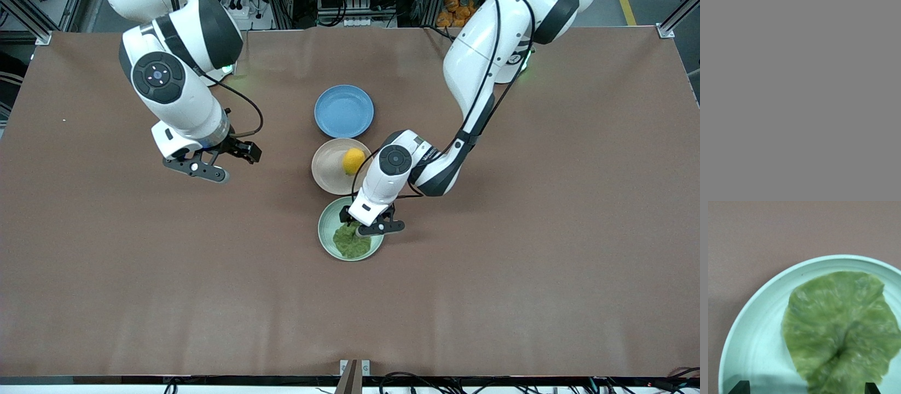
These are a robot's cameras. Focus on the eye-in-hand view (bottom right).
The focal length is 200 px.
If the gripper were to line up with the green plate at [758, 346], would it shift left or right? The green plate at [758, 346]? left.
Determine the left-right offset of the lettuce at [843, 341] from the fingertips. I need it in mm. 32 mm to the right to line up with the lettuce at [843, 341].
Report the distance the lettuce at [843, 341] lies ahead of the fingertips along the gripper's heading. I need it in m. 0.016 m in the pointing direction.
